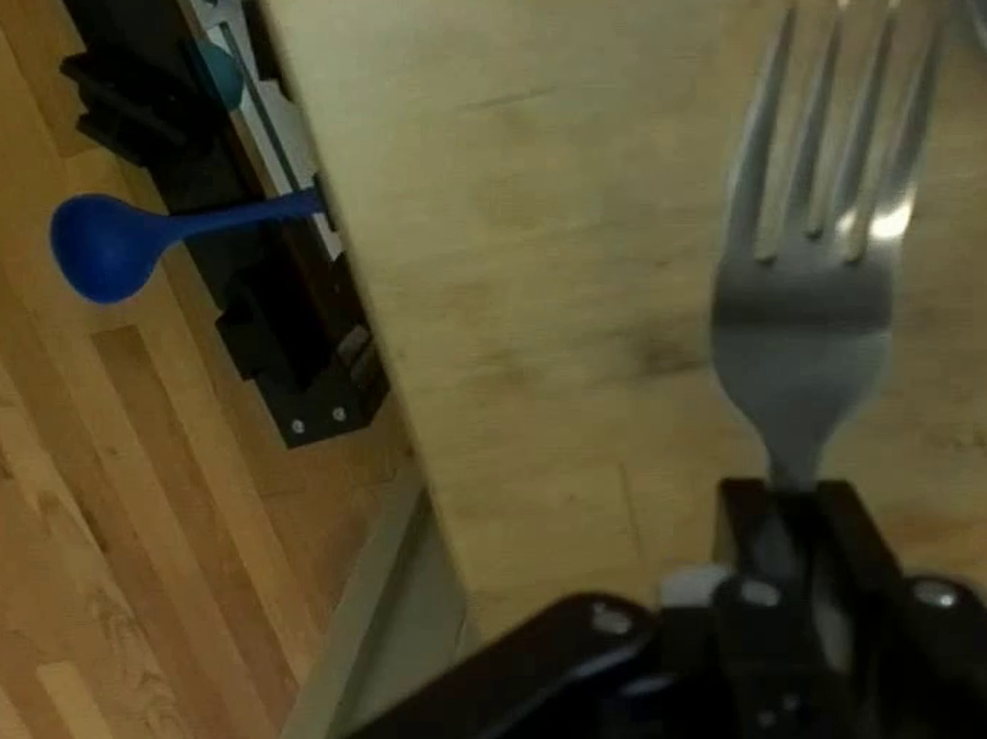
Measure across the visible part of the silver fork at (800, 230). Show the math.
Actual size ≈ 2.7 cm
Edges: (728, 217), (901, 249)
Size in the image = √((901 − 728)² + (249 − 217)²) = 176 px
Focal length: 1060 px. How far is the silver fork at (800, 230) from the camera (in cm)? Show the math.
Distance from the camera = focal length × actual size ÷ size in the image = 1060 × 2.7 ÷ 176 = 16.3 cm
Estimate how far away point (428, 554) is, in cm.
103.7
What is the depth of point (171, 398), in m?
1.206
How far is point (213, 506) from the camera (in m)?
1.273
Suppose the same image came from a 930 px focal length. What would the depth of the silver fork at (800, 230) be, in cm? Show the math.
Distance from the camera = focal length × actual size ÷ size in the image = 930 × 2.7 ÷ 176 = 14.3 cm
